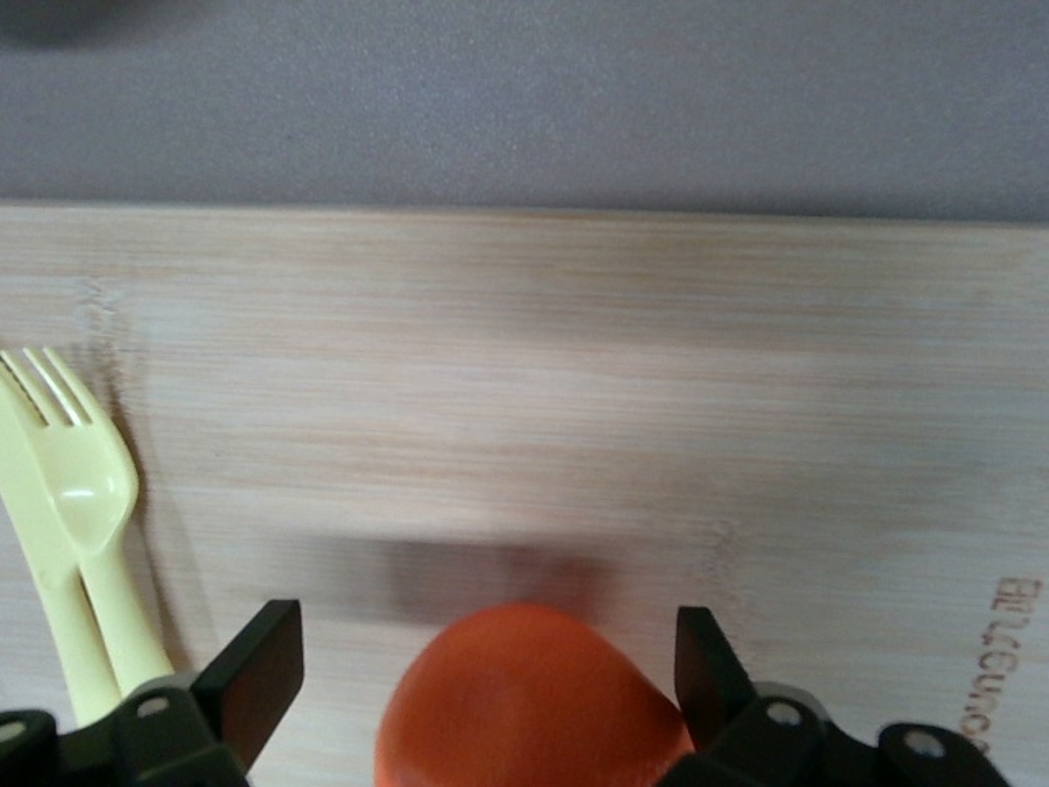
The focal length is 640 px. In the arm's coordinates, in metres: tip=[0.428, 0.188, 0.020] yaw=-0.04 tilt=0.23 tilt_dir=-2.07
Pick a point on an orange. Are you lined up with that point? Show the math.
Orange: at (525, 705)
Spot straight below the gripper: (489, 640)
Error right in the image ≈ 0.014 m
Error up in the image ≈ 0.012 m, after correcting for the viewing angle (in raw pixels, the point is below the landing spot)
Image right, in the arm's axes = (cos(yaw), sin(yaw)) = (cos(-0.04), sin(-0.04)) = (0.999, -0.040)
Image up, in the arm's axes = (-sin(yaw), cos(yaw)) = (0.040, 0.999)
Move = error right * image right + error up * image up = 0.014 * (0.999, -0.040) + 0.012 * (0.040, 0.999) = (0.014, 0.011) m
Goal = tip + move = (0.428, 0.188) + (0.014, 0.011) = (0.442, 0.199) m
Distance to move = sqrt(0.014^2 + 0.011^2) = 0.018 m
Lined up (within 0.02 m)? 0.018 < 0.02, so yes
